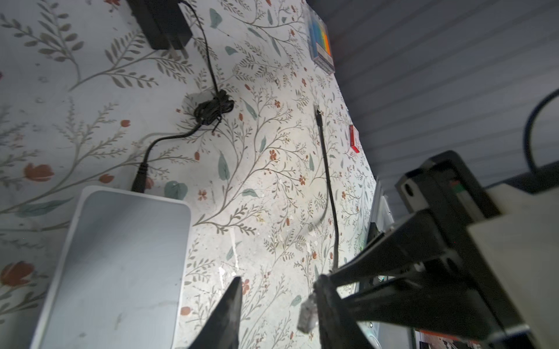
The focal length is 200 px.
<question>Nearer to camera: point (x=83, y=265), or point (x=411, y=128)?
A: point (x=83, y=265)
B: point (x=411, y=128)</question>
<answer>A</answer>
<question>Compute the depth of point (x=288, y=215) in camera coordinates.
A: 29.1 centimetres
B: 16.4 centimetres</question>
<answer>A</answer>
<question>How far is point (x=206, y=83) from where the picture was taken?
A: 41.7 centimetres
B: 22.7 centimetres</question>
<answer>B</answer>
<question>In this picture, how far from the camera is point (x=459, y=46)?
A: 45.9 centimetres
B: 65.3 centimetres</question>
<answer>A</answer>
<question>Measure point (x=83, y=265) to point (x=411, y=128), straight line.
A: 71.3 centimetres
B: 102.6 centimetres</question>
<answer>A</answer>
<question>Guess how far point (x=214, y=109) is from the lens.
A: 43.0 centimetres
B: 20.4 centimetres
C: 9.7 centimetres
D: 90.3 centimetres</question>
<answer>B</answer>
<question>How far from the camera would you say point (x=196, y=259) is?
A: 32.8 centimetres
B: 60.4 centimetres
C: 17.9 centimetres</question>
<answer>C</answer>
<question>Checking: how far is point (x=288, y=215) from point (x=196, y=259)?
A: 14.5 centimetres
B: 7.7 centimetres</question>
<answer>A</answer>
